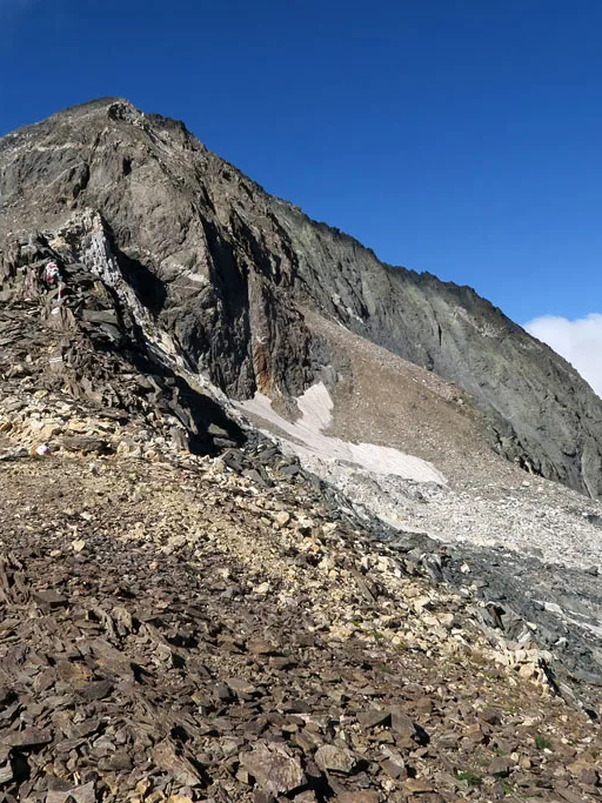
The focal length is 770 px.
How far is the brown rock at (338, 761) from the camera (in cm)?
637.5
